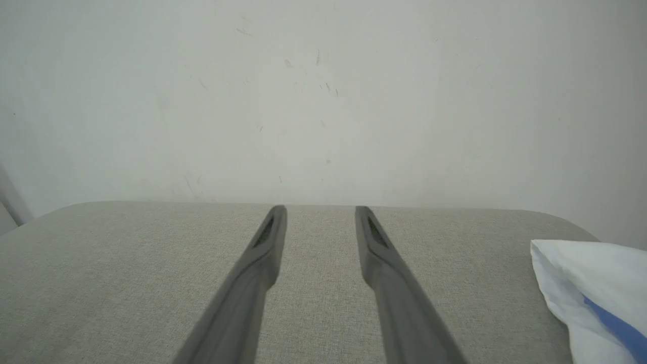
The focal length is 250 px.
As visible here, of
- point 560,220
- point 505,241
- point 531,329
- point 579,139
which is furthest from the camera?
point 579,139

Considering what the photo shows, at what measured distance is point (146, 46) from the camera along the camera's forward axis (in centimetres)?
51.8

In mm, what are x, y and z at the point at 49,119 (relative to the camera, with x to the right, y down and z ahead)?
(-744, -170, 646)

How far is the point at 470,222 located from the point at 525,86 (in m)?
0.282

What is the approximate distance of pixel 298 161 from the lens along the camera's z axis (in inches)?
23.31

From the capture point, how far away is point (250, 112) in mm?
553

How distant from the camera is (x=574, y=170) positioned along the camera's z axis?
505 millimetres

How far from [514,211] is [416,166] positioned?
0.646 ft

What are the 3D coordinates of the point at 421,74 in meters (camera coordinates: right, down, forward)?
(0.187, -0.200, 0.464)

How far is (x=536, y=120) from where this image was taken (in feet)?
1.550

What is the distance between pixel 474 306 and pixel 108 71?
2.665 feet

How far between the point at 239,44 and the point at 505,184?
2.073 ft

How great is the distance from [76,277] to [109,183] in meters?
0.547

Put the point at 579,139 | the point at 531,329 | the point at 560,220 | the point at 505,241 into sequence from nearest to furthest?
the point at 531,329
the point at 505,241
the point at 560,220
the point at 579,139

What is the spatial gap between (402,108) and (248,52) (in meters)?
0.326

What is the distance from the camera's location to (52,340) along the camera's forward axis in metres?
0.223

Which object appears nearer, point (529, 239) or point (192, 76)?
point (529, 239)

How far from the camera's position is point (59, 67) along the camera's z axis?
571 millimetres

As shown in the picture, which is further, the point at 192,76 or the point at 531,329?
the point at 192,76

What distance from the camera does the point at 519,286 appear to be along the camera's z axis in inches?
10.43

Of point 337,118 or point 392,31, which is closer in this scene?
point 392,31

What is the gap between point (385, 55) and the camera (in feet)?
1.497

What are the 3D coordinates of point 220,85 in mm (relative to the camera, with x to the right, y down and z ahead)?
(-218, -206, 532)
